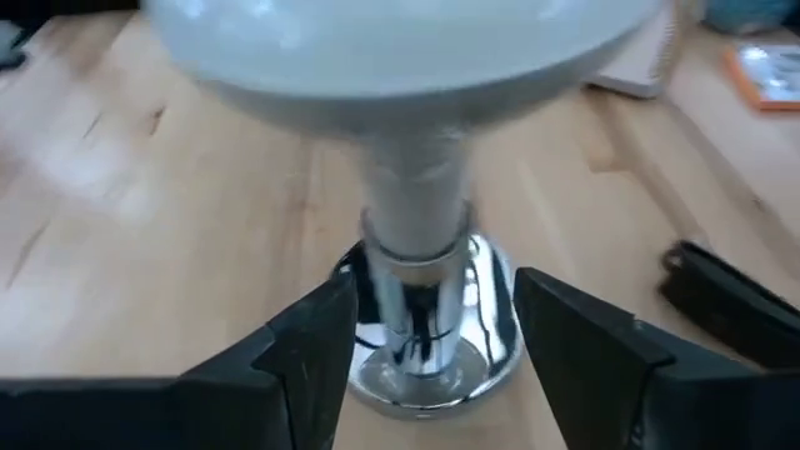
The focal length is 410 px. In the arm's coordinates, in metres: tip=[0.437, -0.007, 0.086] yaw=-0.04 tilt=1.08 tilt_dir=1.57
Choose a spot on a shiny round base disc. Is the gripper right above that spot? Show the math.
Shiny round base disc: pixel (406, 395)
Going straight down, the gripper lands at: (437, 396)
Gap right in the picture ≈ -0.013 m
Gap up in the picture ≈ 0.001 m
Picture right, in the arm's axes = (cos(yaw), sin(yaw)) = (cos(-0.04), sin(-0.04)) = (0.999, -0.040)
Picture up, in the arm's axes = (-sin(yaw), cos(yaw)) = (0.040, 0.999)
Move = gap right × picture right + gap up × picture up = -0.013 × (0.999, -0.040) + 0.001 × (0.040, 0.999) = (-0.013, 0.002) m
New position = tip + move = (0.437, -0.007) + (-0.013, 0.002) = (0.424, -0.005) m
Length of the move = √((-0.013)² + 0.002²) = 0.013 m
Lined up (within 0.02 m)? 0.013 < 0.02, so yes
